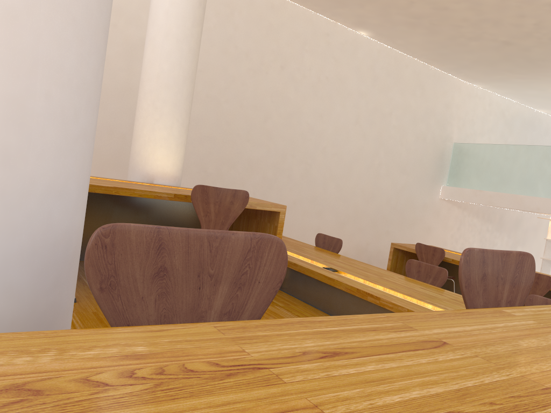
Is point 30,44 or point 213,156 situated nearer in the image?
point 30,44

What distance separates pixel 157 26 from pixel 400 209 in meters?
5.31

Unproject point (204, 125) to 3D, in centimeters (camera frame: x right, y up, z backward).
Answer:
(-85, 98, -571)

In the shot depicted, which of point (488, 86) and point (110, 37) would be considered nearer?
point (110, 37)

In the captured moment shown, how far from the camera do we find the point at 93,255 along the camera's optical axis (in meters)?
0.75

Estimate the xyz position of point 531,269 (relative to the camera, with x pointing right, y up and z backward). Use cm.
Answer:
(80, -20, -150)

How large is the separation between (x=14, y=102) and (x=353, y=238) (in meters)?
6.78

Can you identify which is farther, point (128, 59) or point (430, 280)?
point (128, 59)

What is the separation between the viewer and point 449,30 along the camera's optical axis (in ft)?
20.6

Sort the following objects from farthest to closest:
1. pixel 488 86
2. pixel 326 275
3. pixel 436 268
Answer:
pixel 488 86 → pixel 436 268 → pixel 326 275

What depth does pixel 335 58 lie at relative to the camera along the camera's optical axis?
6.66m

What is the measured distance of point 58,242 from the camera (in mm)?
882

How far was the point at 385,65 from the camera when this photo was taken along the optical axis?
23.6ft

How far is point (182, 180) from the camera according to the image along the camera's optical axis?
5656mm

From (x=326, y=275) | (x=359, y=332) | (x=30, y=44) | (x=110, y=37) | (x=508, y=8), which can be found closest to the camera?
(x=359, y=332)

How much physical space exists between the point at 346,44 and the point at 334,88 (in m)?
0.64

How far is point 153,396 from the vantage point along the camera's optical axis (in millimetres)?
410

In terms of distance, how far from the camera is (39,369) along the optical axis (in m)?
0.43

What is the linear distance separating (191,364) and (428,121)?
801cm

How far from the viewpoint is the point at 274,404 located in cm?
43

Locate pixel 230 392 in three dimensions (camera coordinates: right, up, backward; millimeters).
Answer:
(-41, -171, -440)

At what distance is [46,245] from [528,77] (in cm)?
816

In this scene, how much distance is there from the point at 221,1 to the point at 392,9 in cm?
211
